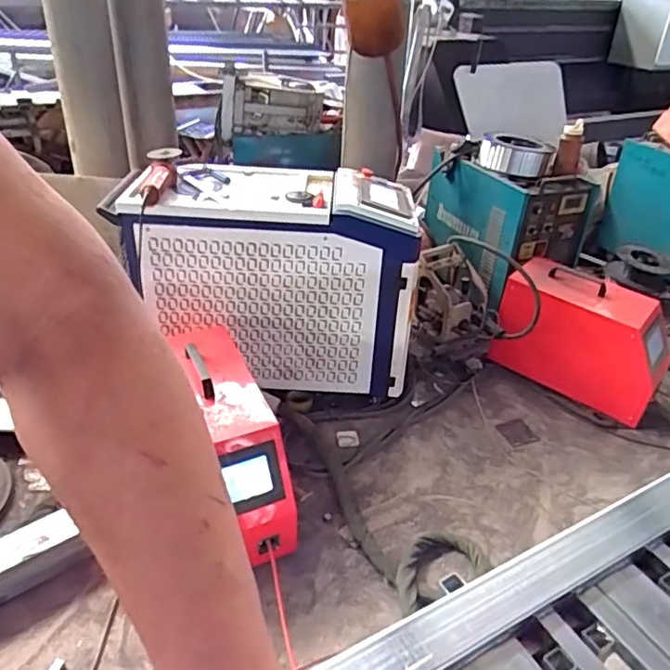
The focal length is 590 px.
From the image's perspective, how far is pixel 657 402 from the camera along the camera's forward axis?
6.794ft

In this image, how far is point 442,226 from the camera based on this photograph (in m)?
2.65

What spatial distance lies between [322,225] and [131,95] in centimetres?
109.2

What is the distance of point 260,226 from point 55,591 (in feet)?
3.46

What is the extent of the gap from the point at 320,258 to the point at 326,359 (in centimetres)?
36.0

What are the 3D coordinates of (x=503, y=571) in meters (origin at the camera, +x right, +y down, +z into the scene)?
(0.159, 0.223, 0.560)

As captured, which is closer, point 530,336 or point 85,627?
point 85,627

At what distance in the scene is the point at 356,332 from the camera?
1861 mm

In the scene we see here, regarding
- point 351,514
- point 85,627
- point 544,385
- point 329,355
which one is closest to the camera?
point 85,627

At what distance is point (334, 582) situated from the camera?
1.46 metres

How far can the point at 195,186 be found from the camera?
5.689 feet

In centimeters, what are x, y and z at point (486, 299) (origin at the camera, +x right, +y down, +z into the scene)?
(55.1, -13.0, 215.8)

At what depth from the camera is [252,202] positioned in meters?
1.71

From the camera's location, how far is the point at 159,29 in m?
2.34

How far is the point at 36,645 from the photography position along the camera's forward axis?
1.31 meters

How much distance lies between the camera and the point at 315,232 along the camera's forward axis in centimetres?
165.4

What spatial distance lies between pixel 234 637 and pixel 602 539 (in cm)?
44.9

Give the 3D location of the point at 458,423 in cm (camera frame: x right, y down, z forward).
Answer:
(41.7, 29.8, 200.0)

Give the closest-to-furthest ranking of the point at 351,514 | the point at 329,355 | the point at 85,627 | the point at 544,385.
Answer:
the point at 85,627, the point at 351,514, the point at 329,355, the point at 544,385

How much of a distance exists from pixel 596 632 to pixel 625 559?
0.09 meters

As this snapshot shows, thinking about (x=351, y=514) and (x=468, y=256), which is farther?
(x=468, y=256)

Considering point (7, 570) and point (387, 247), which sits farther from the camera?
point (387, 247)
